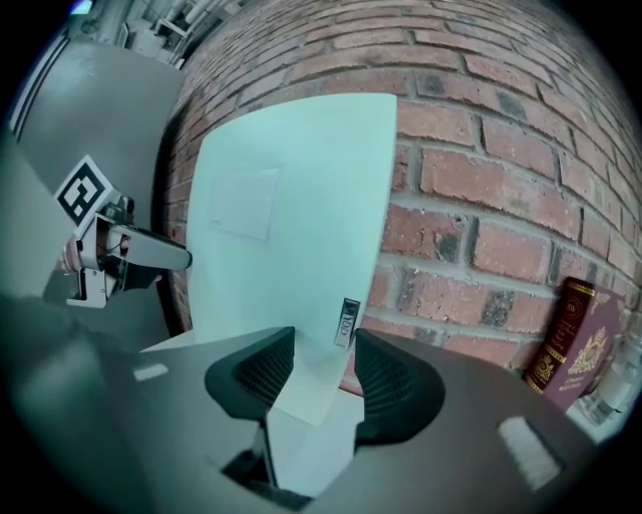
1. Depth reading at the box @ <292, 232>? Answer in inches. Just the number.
4.0
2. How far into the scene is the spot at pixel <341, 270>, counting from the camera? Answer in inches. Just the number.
3.7
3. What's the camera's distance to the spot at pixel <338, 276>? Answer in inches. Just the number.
3.7
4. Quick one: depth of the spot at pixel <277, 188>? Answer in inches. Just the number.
4.0
